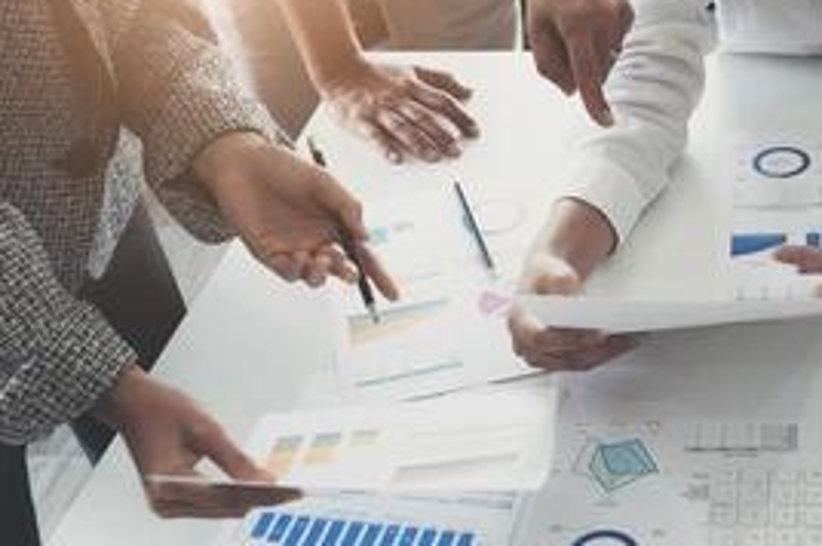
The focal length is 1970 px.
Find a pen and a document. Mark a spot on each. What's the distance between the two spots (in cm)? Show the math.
Pen: pixel (351, 246), depth ≈ 162.5 cm
Document: pixel (415, 443), depth ≈ 147.5 cm
Offset in the image plane ≈ 16.2 cm
Depth offset = 162.5 - 147.5 = 15.0 cm
Total distance = √(offset in the image plane² + depth offset²) = √(16.2² + 15.0²) = 22.1 cm
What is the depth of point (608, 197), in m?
1.722
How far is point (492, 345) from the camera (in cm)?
161.3
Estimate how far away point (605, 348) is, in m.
1.567
